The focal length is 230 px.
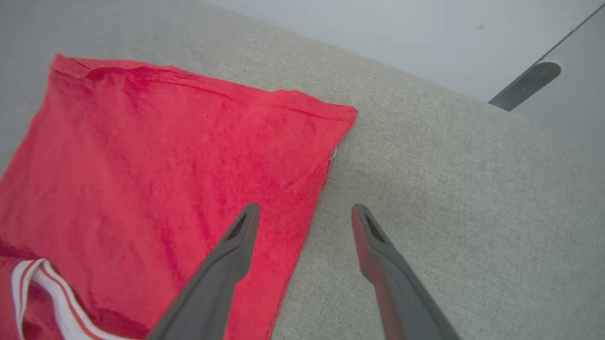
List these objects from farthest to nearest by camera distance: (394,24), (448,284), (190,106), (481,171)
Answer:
(394,24), (190,106), (481,171), (448,284)

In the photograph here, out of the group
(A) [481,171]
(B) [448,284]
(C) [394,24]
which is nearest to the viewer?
(B) [448,284]

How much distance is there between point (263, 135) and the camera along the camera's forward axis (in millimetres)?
227

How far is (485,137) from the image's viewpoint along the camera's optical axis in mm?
227

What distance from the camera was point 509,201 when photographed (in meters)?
0.206

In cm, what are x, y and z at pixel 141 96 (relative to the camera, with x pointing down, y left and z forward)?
(-10.1, 17.7, 25.0)

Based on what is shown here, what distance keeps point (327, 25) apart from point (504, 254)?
458mm

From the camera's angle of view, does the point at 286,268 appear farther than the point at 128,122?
No

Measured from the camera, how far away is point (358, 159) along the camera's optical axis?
0.220m

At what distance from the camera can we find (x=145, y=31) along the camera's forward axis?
11.14 inches

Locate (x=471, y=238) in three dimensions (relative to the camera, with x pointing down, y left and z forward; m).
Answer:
(0.044, -0.145, 0.198)

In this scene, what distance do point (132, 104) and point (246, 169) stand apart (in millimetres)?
152

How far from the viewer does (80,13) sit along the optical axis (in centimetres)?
30.6

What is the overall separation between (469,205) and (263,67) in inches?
9.86

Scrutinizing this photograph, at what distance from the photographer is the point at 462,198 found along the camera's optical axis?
20.8cm

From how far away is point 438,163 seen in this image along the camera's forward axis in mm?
218

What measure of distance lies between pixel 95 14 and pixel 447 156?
0.481 meters

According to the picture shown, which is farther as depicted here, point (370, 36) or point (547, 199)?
point (370, 36)

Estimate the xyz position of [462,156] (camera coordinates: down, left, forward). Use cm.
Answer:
(-3.1, -15.3, 22.0)

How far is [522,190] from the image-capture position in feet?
0.685

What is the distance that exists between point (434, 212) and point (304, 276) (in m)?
0.127

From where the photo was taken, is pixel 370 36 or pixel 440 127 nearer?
pixel 440 127

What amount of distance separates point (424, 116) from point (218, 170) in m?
0.211
